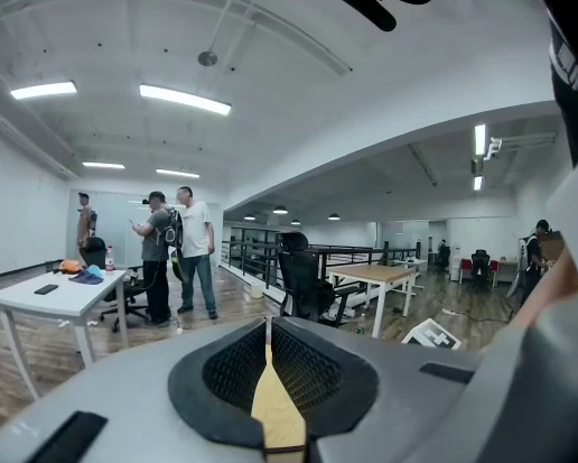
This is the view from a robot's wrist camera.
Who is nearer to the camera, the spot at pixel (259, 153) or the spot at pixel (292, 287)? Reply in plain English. Between the spot at pixel (259, 153) and the spot at pixel (292, 287), the lens is nearest to the spot at pixel (292, 287).
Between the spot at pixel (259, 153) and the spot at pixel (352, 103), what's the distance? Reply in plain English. The 3D distance between the spot at pixel (259, 153) and the spot at pixel (352, 103) comes to 8.3 feet.
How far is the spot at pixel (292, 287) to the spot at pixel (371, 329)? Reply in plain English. Measured point to point, the spot at pixel (292, 287) and the spot at pixel (371, 329) are 4.7 feet apart.
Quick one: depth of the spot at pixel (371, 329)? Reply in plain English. Relative to the camera, the spot at pixel (371, 329) sits at a depth of 6.6 feet.
